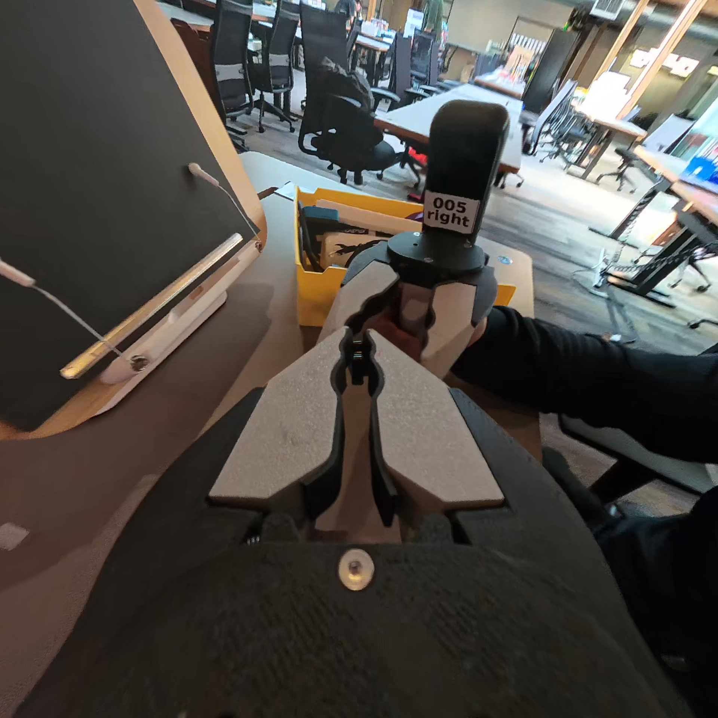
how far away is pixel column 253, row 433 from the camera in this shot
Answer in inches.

Pixel column 253, row 433 sits about 3.1 in away.

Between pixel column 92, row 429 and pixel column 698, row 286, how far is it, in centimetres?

Roughly 448.7 cm in a straight line.

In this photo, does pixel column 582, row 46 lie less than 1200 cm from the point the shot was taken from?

yep

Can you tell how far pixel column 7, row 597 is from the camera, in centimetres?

The camera is 19.1 cm from pixel column 7, row 597.

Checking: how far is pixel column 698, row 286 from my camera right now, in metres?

About 2.926 m from the camera.

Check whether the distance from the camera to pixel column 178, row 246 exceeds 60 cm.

nope

